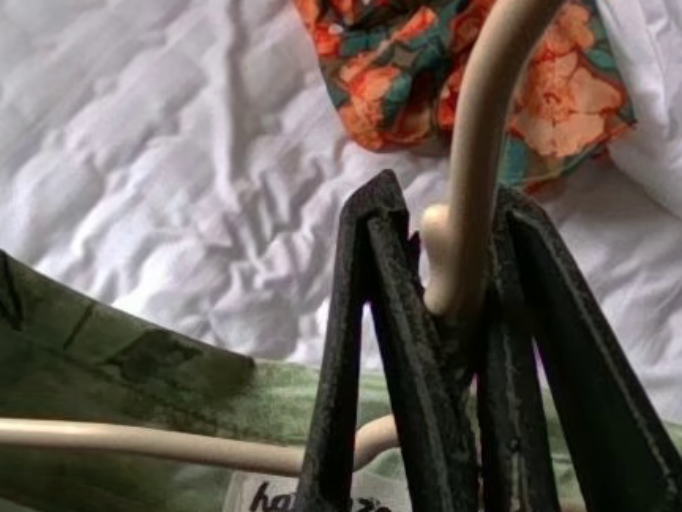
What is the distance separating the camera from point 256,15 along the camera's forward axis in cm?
91.2

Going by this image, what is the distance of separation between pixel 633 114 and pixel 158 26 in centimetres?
40.8

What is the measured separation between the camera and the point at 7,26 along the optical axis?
0.854 m

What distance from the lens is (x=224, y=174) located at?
32.20 inches

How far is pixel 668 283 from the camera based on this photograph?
841 mm

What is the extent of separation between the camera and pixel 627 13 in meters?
0.836

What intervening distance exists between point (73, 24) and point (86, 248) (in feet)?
0.727

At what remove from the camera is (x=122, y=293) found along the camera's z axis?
0.750 metres

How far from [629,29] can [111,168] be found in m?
0.435

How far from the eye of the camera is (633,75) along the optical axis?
835 mm

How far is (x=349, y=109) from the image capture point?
85.4 cm

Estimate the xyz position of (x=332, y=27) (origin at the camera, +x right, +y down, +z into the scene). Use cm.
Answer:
(-0.7, -20.0, 89.4)

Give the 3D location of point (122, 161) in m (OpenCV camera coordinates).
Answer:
(-0.172, -0.074, 0.806)

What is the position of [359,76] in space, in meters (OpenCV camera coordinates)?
(0.015, -0.150, 0.855)

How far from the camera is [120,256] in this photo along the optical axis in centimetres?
76.1
